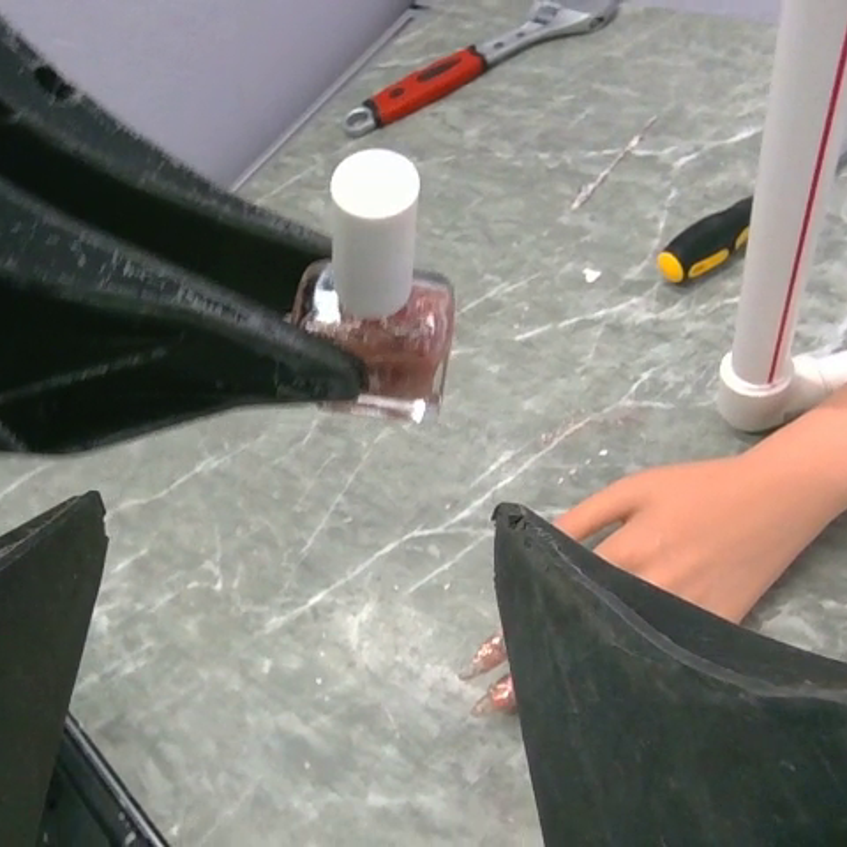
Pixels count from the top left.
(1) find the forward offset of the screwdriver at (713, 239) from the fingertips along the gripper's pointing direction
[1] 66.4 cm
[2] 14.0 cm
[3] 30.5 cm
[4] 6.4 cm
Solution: 3
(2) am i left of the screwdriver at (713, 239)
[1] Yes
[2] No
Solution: 1
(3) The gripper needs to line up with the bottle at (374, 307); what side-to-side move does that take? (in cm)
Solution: Right 1.6 cm.
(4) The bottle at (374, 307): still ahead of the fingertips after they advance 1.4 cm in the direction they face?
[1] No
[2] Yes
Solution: 2
